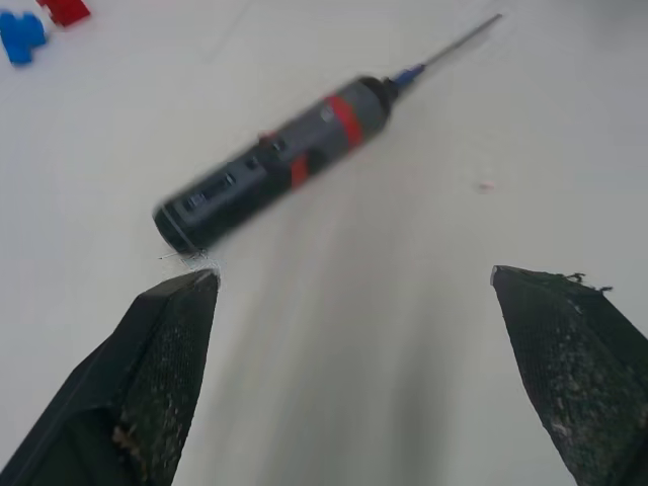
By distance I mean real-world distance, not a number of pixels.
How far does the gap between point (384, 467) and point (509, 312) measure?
0.10 meters

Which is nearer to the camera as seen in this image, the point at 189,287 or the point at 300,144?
the point at 189,287

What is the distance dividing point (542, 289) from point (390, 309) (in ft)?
0.37

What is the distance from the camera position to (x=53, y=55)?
1.147ft

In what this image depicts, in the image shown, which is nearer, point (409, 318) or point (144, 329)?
point (144, 329)

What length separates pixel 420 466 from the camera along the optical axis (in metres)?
0.16

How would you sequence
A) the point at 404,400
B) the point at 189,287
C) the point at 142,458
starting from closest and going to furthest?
the point at 142,458
the point at 189,287
the point at 404,400

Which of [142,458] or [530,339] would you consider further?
[530,339]

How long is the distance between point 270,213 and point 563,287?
0.17 metres

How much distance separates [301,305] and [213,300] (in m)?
0.10

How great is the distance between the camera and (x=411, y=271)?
7.81 inches

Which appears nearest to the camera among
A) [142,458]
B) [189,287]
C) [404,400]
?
[142,458]

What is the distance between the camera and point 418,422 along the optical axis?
0.17 m

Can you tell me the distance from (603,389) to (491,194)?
6.45 inches

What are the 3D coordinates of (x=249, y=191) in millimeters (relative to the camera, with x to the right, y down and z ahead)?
(-43, -30, 216)

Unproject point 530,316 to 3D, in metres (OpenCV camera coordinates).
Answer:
(0.043, 0.015, 0.085)

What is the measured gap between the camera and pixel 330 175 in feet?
0.77

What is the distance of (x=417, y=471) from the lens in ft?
0.51

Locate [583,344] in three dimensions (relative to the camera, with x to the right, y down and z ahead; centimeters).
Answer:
(4.3, 1.7, 6.7)

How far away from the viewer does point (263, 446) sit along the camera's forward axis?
16.5 centimetres

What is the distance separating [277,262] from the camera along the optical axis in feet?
0.69

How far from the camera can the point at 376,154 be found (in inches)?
9.39
